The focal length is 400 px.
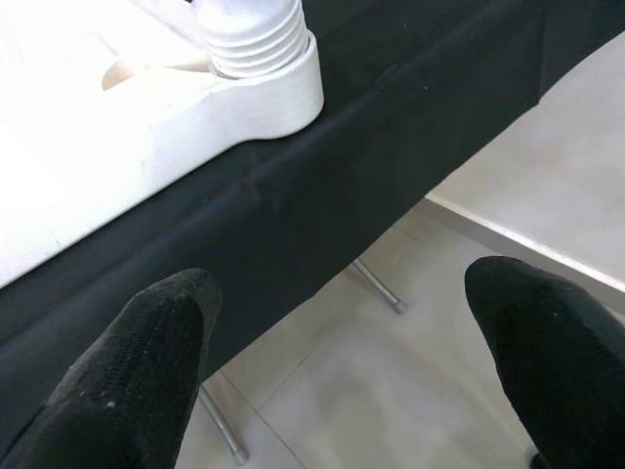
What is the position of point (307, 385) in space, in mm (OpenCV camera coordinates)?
(-18, 355, 915)

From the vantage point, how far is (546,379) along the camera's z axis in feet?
0.224

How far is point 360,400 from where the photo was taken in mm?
867

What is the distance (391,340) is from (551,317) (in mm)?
902

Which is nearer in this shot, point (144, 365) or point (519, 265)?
point (144, 365)

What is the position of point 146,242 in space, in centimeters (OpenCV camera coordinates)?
(-9.0, 0.6, 21.3)

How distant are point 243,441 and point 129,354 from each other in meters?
0.927

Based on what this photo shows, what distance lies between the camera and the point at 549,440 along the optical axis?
6.8 centimetres

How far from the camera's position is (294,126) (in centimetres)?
23.4

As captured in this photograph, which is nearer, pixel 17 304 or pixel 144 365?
pixel 144 365

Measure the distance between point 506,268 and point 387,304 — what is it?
3.042 ft

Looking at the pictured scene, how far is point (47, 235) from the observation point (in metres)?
0.219

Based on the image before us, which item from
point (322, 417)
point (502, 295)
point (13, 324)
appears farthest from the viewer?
point (322, 417)

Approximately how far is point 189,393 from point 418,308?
94.4 centimetres

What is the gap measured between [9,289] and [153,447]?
0.684 ft

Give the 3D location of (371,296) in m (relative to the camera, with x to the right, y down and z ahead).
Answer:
(0.146, 0.166, 1.024)

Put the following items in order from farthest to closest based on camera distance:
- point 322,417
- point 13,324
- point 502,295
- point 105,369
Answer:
point 322,417 → point 13,324 → point 502,295 → point 105,369

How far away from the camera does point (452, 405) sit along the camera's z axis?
0.821 meters

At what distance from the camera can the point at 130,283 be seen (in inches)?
8.11

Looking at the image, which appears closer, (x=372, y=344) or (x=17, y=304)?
(x=17, y=304)

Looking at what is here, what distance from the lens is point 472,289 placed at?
0.098 metres

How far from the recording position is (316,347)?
3.187 feet

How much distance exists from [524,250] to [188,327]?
3.336 feet
